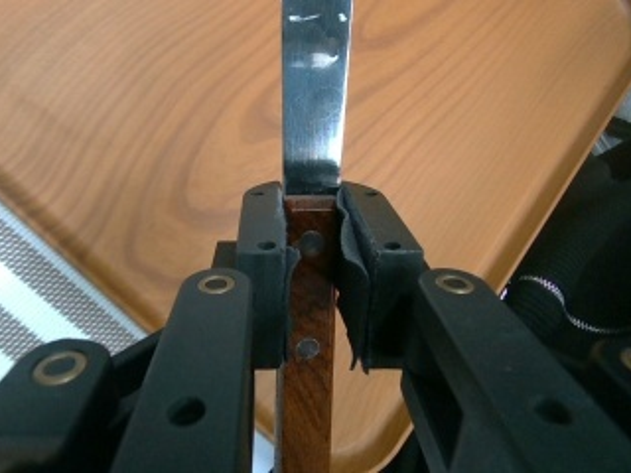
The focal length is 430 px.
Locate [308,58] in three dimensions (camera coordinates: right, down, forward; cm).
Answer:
(-0.1, -3.4, 8.2)

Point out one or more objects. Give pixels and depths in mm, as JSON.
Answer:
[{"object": "tray", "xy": [107, 148], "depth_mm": 164}, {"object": "riveted handle", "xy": [310, 296], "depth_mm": 97}, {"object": "steel blade", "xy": [316, 97], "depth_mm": 84}]

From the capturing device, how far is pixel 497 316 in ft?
0.225

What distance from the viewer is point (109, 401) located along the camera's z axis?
0.058 m

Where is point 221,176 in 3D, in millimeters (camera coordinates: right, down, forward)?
(-41, -26, 184)

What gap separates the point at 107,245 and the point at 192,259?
34mm

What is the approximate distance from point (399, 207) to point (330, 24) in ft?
0.492

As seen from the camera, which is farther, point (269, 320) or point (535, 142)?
point (535, 142)

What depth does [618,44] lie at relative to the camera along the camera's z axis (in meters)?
0.317

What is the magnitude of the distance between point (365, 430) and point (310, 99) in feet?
0.559

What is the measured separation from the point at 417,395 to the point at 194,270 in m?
0.120

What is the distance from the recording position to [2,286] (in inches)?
5.78

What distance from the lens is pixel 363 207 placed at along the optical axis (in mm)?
93

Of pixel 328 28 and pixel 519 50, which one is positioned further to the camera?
pixel 519 50

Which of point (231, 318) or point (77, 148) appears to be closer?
point (231, 318)

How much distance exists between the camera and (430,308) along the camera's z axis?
7.0 cm

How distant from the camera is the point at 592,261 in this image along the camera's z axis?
296 mm

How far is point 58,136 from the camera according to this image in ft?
0.514
